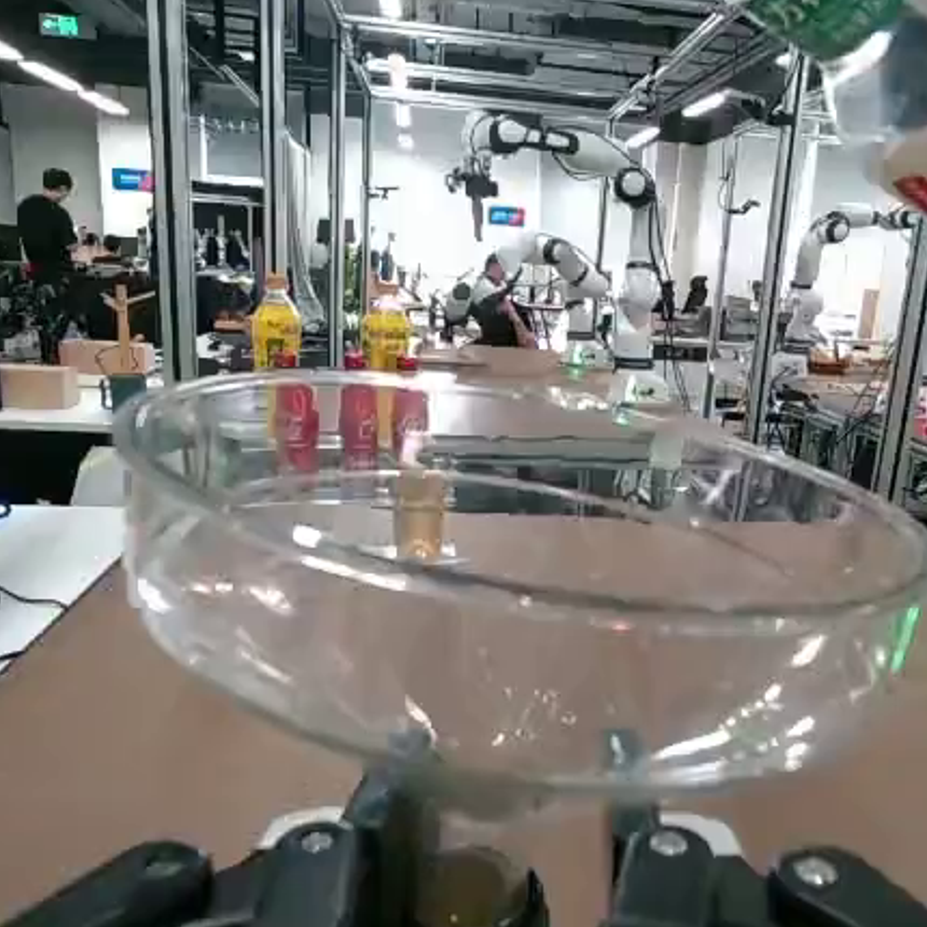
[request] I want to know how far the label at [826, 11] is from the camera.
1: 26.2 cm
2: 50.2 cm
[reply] 1: 26.2 cm
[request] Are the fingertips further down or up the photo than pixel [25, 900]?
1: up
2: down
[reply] 1: up
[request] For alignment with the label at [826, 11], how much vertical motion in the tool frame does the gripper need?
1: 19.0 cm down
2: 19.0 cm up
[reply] 2: 19.0 cm up
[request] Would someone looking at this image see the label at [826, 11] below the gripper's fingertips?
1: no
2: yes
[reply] 1: no
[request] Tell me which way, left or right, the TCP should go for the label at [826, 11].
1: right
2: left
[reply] 1: right
